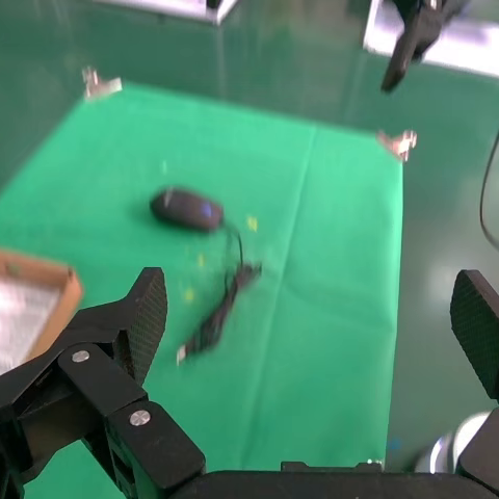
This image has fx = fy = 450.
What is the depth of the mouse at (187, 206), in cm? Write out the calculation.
Physical span ≈ 5.4 cm
Endpoints: (182, 227), (191, 191)
Span in the image = √((191 - 182)² + (227 - 191)²) = 37 px
Depth = focal length × physical span / span in the image = 450 × 5.4 / 37 = 65.7 cm
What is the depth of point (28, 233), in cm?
64.3
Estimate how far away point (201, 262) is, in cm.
63.4
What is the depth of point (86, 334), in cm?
11.7
